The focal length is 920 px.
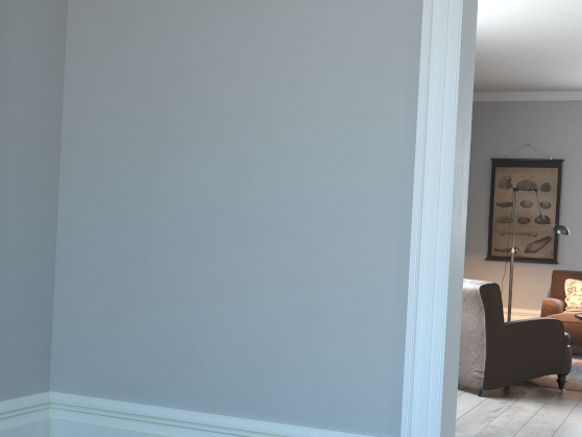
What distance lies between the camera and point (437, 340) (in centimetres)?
317

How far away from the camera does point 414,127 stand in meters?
3.25

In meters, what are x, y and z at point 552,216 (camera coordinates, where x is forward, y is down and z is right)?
(10.03, -0.02, 2.84)

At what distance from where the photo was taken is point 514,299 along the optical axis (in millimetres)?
10189

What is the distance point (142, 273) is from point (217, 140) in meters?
0.61

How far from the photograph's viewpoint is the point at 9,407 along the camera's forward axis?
3.58 meters

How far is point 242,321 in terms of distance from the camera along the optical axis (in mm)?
3487

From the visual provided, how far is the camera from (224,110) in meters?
3.55

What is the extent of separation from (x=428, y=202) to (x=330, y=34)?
723mm

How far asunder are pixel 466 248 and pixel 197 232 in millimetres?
7243

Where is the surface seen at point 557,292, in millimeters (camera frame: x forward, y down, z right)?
(9391, 756, 2715)

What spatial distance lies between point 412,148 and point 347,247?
42cm

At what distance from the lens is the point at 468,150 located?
132 inches

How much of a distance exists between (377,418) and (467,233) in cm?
738

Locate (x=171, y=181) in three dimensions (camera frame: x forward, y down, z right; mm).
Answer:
(3631, -142, -468)

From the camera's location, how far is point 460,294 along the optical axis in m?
3.34

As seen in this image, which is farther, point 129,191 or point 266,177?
point 129,191

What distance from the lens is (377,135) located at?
330 centimetres

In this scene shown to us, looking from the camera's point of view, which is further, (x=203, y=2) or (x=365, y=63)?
(x=203, y=2)

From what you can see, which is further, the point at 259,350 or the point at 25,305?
the point at 25,305

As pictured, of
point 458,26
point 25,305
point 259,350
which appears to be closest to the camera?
point 458,26

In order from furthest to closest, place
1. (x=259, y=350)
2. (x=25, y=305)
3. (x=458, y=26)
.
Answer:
(x=25, y=305), (x=259, y=350), (x=458, y=26)

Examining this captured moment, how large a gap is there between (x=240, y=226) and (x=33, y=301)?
924mm
